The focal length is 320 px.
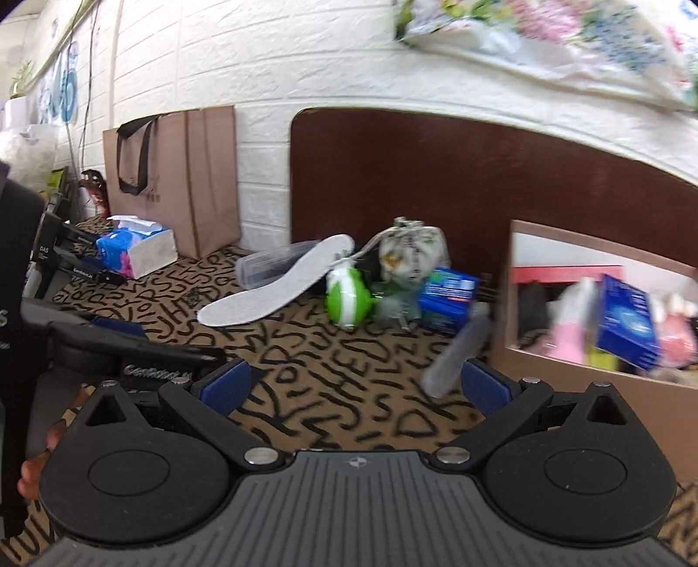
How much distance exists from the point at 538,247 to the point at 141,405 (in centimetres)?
42.6

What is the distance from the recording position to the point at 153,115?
443 millimetres

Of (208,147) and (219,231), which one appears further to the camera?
(219,231)

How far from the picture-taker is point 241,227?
1.976ft

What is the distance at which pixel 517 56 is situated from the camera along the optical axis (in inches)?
11.96

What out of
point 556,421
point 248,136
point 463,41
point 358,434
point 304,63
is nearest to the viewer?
point 556,421

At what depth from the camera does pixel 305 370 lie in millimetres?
308

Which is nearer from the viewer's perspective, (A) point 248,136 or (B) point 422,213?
(B) point 422,213

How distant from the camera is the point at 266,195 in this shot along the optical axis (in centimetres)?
55.3

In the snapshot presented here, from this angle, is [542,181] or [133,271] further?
[133,271]

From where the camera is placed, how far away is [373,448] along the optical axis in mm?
231

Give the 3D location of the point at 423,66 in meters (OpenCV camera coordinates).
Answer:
(0.089, -0.300, 0.367)

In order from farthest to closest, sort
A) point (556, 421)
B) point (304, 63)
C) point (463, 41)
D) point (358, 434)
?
1. point (304, 63)
2. point (463, 41)
3. point (358, 434)
4. point (556, 421)

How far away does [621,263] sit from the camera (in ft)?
1.068

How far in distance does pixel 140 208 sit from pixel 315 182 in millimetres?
356

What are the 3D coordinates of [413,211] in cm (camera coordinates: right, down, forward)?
(7.6, -10.2, 44.2)

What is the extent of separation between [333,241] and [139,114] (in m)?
0.659

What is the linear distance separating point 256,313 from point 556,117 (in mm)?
464

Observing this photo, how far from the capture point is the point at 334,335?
359 millimetres

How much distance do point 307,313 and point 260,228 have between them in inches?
10.57

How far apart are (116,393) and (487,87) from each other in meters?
0.469

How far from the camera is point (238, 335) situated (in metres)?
0.350

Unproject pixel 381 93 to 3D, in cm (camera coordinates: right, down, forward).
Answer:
(3.2, -27.2, 40.7)
